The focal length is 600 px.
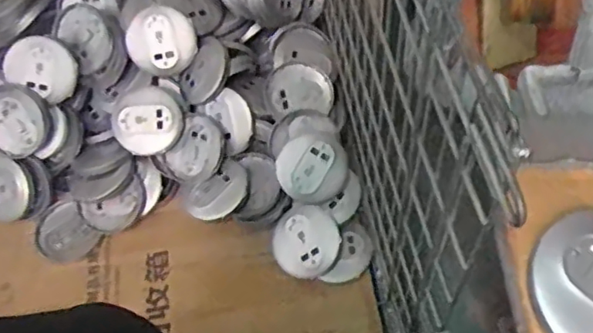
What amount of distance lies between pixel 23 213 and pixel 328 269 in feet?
1.835

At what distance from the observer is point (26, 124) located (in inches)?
41.75

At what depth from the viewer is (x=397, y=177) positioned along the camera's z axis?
772mm

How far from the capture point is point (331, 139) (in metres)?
1.063

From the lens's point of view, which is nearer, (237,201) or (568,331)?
(568,331)

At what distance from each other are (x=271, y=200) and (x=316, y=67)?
266mm

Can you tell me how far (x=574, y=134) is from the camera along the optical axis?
54.7 cm

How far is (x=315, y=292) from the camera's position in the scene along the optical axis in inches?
42.38

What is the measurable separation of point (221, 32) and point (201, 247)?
0.407 metres

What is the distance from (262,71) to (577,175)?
0.766m

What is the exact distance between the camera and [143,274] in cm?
109.4

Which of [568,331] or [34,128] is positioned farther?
[34,128]

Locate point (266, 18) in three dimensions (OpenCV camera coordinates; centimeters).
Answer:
(-5.8, -28.5, 116.9)

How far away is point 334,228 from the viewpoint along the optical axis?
107.7 centimetres

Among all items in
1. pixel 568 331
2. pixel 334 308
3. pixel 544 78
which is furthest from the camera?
pixel 334 308

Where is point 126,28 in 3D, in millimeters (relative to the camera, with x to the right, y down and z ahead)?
(-293, -238, 1057)

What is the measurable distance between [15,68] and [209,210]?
0.404 m

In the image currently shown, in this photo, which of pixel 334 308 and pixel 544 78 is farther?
pixel 334 308

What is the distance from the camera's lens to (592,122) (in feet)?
1.837

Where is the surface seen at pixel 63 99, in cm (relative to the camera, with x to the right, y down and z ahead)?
(-41.3, -12.0, 108.8)

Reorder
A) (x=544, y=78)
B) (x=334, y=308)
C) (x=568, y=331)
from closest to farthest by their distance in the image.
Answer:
(x=568, y=331), (x=544, y=78), (x=334, y=308)

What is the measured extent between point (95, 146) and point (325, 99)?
0.430 meters

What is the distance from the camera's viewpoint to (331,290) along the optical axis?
107.5cm
